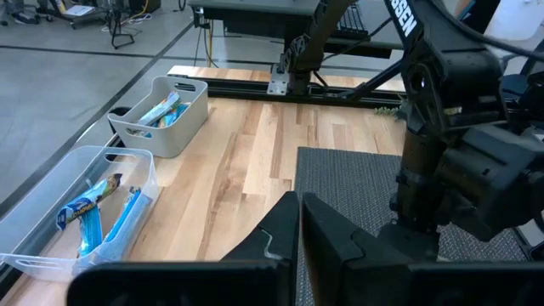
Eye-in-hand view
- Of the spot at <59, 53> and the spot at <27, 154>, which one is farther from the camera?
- the spot at <59, 53>
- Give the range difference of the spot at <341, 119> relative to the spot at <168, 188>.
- 179mm
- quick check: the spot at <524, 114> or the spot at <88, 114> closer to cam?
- the spot at <524, 114>
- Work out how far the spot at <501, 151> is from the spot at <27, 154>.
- 2402mm
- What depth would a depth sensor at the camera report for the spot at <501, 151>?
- 216mm
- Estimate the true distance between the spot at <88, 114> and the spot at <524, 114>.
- 2565mm
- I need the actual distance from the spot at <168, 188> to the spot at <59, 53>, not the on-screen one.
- 3508mm
